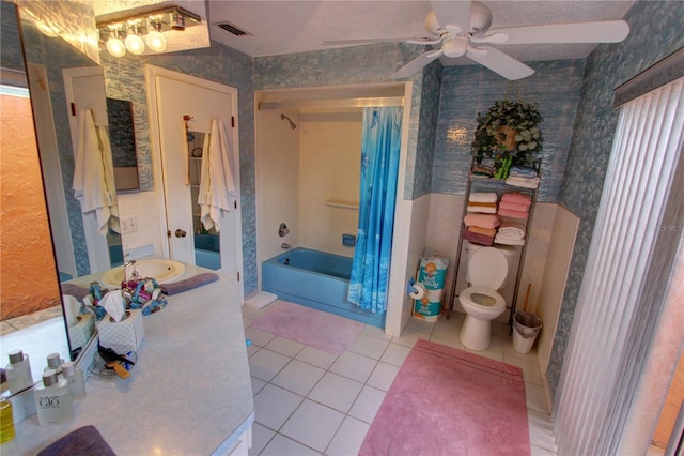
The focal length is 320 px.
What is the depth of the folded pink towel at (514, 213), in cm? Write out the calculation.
Opposite edges: (497, 211), (528, 216)
Physical size ≈ 27.5 cm
Apparent size = √((528 - 497)² + (216 - 211)²) = 31 px
Distance from the camera = focal length · physical size / apparent size = 320 · 27.5 / 31 = 283.9 cm
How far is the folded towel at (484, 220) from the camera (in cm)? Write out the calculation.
Opposite edges: (463, 219), (500, 222)
Physical size ≈ 34.3 cm
Apparent size = √((500 - 463)² + (222 - 219)²) = 37 px
Distance from the camera = focal length · physical size / apparent size = 320 · 34.3 / 37 = 296.6 cm
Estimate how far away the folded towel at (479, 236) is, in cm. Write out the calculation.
Opposite edges: (462, 233), (493, 242)
Physical size ≈ 30.0 cm
Apparent size = √((493 - 462)² + (242 - 233)²) = 32 px
Distance from the camera = focal length · physical size / apparent size = 320 · 30.0 / 32 = 300.0 cm
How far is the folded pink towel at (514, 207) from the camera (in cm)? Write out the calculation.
Opposite edges: (499, 204), (529, 209)
Physical size ≈ 27.4 cm
Apparent size = √((529 - 499)² + (209 - 204)²) = 30 px
Distance from the camera = focal length · physical size / apparent size = 320 · 27.4 / 30 = 292.3 cm
